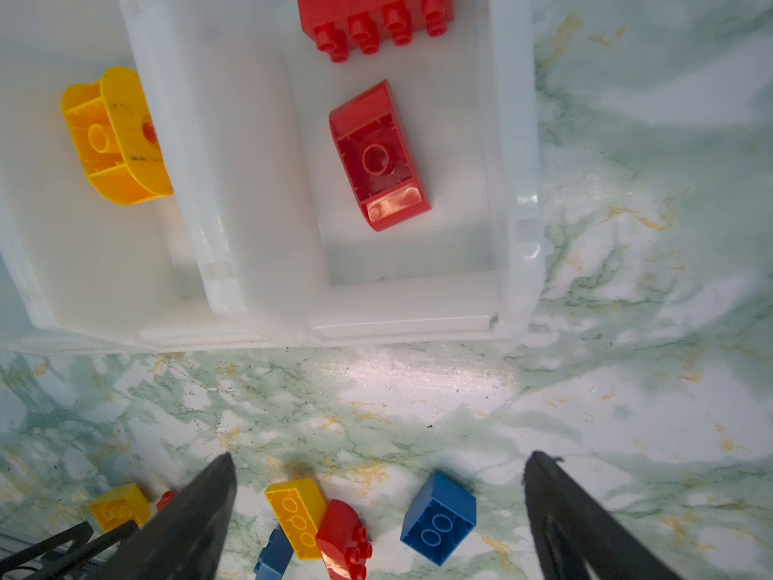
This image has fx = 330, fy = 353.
Question: Should the robot move its gripper left or right to get away from the blue brick located at 438,525?
Answer: Left.

Question: Hey, can you tell me whether the gripper is to the left of the yellow brick located at 295,498?
Answer: No.

Question: Avoiding the yellow brick located at 295,498: gripper up or down in frame?
Answer: Up.

